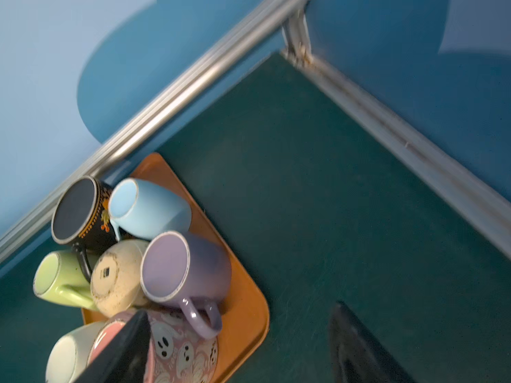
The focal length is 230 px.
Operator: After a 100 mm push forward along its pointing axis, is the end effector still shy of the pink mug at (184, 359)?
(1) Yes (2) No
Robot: 2
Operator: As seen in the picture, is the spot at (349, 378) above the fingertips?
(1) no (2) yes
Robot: 1
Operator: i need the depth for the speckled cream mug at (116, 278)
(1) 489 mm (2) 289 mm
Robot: 2
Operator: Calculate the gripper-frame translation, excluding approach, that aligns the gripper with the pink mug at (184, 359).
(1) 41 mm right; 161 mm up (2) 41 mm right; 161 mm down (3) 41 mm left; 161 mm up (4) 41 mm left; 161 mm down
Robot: 4
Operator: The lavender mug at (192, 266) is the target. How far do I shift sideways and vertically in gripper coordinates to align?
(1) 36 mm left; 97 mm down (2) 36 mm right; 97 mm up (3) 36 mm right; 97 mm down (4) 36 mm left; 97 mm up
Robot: 1
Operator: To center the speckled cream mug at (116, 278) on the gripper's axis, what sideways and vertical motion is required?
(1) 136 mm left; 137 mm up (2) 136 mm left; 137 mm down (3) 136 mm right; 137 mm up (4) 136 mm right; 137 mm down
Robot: 2
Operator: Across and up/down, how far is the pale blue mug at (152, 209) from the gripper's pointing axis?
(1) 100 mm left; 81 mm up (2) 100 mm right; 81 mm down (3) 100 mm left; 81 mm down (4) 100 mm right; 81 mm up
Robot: 3
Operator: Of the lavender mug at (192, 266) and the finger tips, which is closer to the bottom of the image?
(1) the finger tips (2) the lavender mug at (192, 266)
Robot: 1
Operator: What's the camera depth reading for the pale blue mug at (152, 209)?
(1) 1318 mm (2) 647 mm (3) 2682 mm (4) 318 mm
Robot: 4
